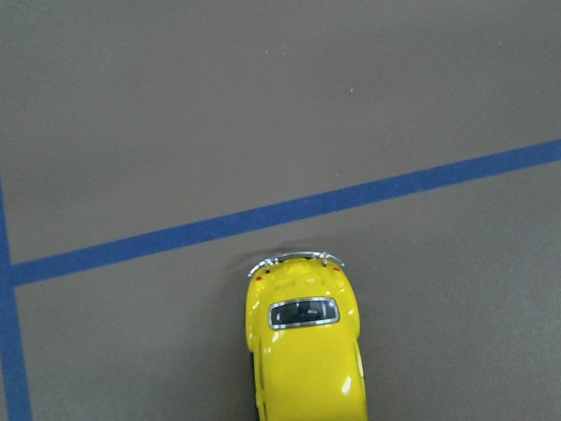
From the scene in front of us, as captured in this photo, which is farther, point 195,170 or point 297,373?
point 195,170

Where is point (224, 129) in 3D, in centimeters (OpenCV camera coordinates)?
(-2.7, -3.9, 19.7)

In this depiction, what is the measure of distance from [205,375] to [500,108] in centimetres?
18.8

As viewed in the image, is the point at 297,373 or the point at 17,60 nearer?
the point at 297,373

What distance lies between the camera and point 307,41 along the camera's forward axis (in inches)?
8.00

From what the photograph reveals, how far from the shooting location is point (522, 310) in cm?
18.3

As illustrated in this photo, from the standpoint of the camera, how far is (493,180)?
0.19 m

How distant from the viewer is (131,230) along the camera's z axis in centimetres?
19.1

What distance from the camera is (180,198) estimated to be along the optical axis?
0.19m

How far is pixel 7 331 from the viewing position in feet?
0.61

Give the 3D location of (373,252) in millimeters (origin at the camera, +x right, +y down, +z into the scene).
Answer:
(43, 20, 188)

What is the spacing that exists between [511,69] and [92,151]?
8.27 inches

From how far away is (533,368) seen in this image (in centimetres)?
18.0

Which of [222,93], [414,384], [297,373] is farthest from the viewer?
[222,93]

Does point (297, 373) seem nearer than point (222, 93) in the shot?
Yes

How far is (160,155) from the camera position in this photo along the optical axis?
0.20m

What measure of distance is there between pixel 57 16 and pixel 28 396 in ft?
0.61

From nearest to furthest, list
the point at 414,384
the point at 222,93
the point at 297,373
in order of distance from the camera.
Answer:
the point at 297,373 < the point at 414,384 < the point at 222,93

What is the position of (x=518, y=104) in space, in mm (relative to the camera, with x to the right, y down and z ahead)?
(116, -51, 197)

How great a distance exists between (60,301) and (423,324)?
0.17 metres

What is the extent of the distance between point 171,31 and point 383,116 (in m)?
0.12

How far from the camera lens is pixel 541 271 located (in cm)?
18.6

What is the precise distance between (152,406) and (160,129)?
5.04 inches
